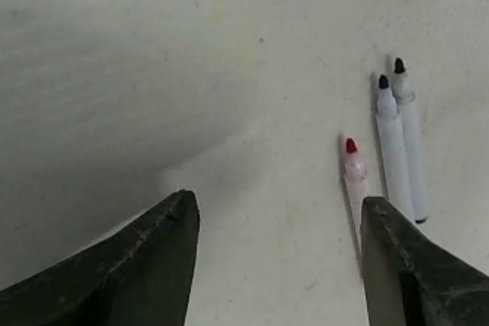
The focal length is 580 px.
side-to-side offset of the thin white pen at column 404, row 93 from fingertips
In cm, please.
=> 4.3 cm right
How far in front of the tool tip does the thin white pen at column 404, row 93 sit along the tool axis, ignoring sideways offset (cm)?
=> 6.3 cm
